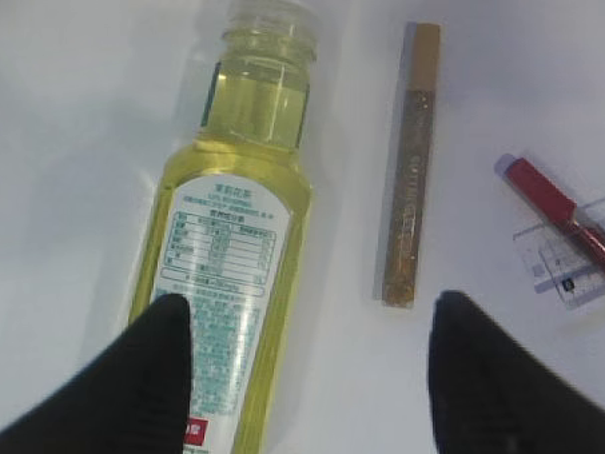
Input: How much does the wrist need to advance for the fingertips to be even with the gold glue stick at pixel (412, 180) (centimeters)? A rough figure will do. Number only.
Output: 17
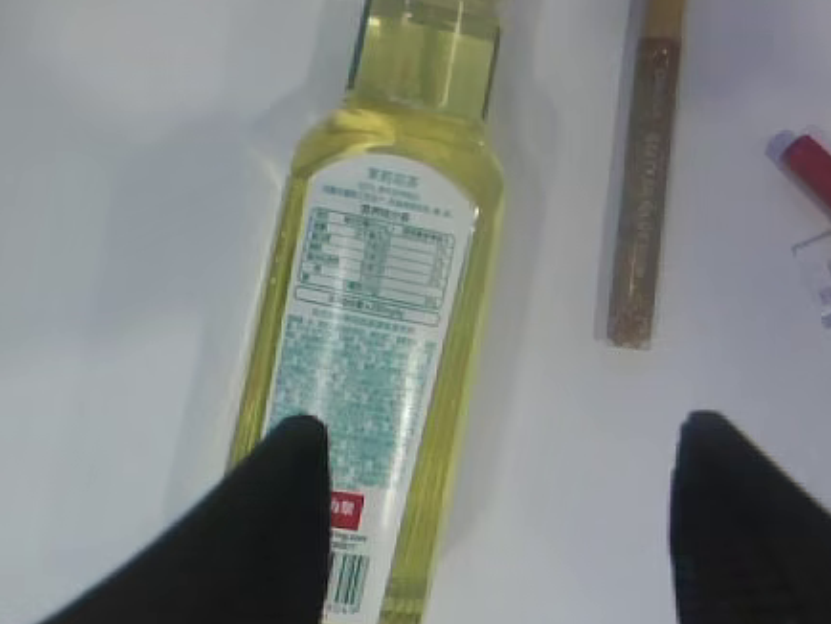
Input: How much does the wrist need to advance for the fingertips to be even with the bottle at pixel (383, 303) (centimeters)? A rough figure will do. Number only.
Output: 12
